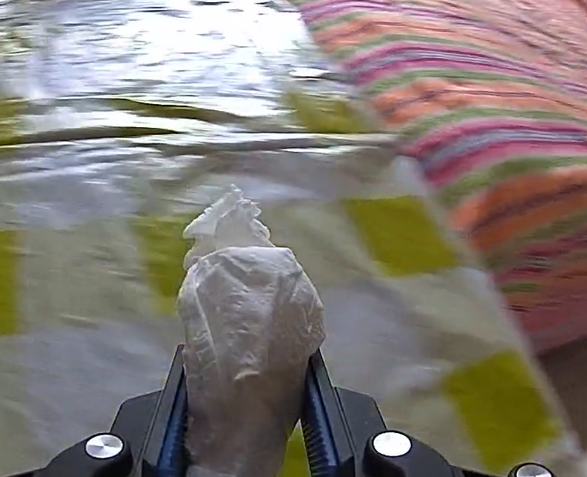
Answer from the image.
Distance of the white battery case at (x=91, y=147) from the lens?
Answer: Not in this picture.
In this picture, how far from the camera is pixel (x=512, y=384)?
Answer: ~21.1 cm.
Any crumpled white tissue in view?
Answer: Yes.
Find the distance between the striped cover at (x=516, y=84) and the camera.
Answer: ~49.0 cm.
